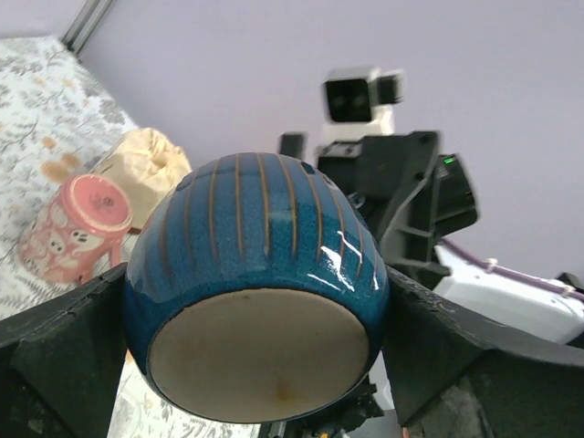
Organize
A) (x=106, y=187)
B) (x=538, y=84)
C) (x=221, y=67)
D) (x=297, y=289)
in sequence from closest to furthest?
1. (x=297, y=289)
2. (x=106, y=187)
3. (x=538, y=84)
4. (x=221, y=67)

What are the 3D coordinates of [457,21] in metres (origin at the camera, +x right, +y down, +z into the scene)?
(0.263, -0.316, 0.650)

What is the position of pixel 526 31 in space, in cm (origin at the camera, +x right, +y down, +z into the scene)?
(36.4, -29.2, 64.0)

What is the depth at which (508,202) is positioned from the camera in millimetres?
762

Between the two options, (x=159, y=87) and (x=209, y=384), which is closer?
(x=209, y=384)

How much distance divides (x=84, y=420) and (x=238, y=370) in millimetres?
42

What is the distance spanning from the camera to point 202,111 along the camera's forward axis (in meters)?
0.79

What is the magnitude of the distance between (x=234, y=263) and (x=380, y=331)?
0.156ft

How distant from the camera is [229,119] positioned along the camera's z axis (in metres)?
0.79

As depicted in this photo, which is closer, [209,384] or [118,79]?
[209,384]

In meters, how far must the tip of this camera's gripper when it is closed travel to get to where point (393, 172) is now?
0.18

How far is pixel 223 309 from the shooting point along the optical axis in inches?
3.75

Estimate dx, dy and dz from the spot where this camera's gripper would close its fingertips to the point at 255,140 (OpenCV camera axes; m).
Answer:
(-0.060, -0.181, 0.648)

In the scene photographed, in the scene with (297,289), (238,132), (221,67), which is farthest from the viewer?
(238,132)

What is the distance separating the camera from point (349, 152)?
33.1 cm

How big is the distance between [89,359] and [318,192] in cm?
7.8

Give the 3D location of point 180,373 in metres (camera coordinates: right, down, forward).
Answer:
(-0.031, 0.043, 0.105)

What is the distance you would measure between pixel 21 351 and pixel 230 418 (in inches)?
2.76

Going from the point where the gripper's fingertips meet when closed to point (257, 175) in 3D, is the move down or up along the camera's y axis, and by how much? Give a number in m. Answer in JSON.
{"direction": "up", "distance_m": 0.033}

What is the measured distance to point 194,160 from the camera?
838 millimetres

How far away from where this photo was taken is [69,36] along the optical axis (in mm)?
739

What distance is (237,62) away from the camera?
2.414ft

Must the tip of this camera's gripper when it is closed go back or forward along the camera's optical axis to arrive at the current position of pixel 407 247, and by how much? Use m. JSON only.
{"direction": "forward", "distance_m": 0.121}

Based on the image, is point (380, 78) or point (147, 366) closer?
point (147, 366)

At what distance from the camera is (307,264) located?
0.10m

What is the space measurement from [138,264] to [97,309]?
16mm

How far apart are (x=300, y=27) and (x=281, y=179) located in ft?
2.17
